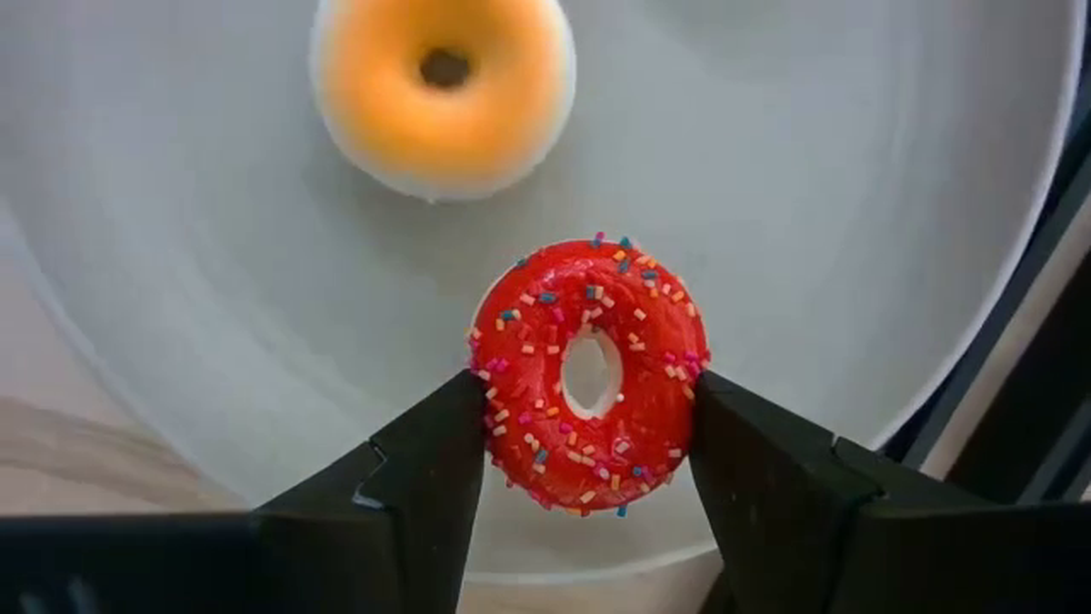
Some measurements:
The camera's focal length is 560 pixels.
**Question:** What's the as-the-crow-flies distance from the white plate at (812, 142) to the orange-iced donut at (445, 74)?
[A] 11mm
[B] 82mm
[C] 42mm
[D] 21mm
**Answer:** B

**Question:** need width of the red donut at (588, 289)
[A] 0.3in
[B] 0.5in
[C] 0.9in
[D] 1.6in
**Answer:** D

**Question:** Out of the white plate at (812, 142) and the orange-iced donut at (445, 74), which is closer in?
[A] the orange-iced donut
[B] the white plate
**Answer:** A

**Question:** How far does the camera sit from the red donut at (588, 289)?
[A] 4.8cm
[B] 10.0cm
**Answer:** B

